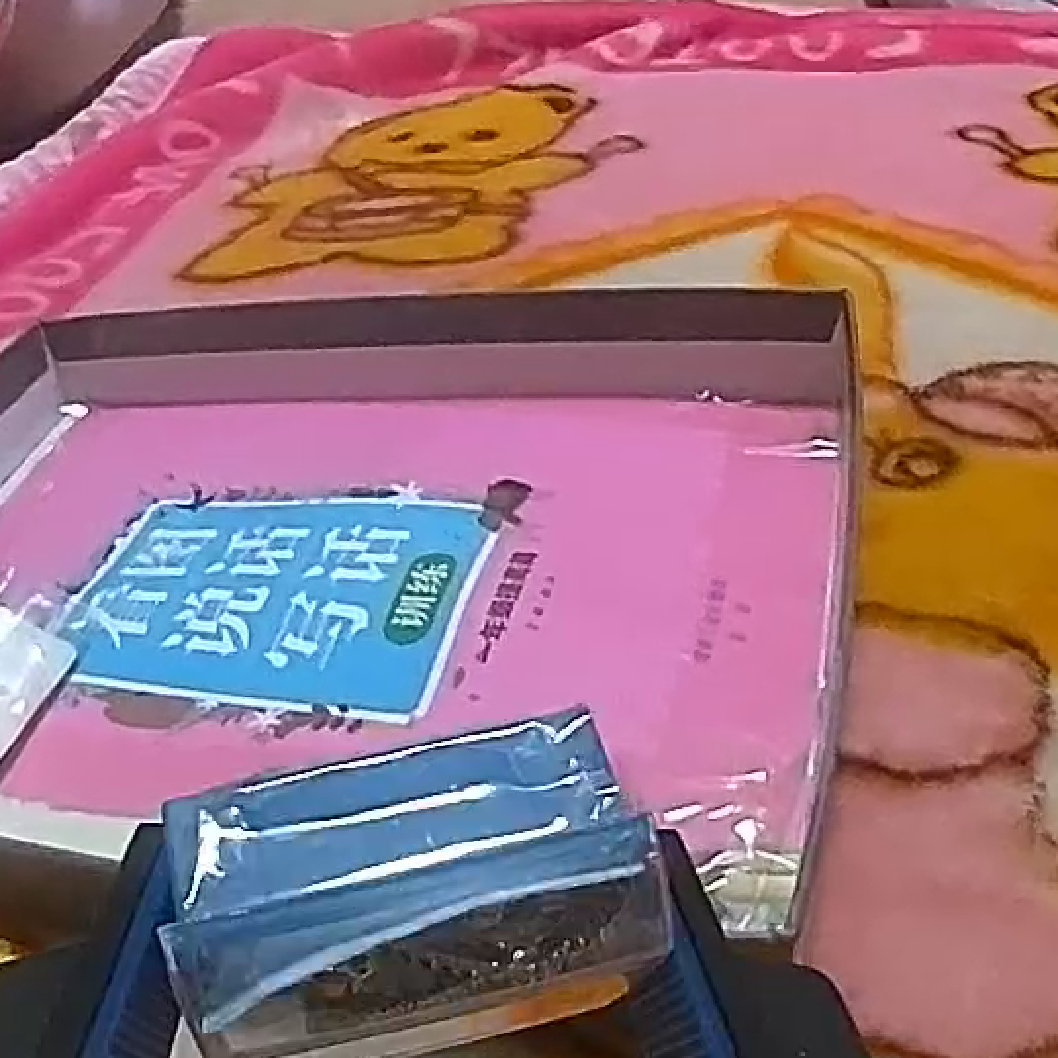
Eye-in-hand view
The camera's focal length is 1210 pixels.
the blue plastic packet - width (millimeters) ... 27
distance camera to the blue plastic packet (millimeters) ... 96
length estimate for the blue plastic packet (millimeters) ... 43
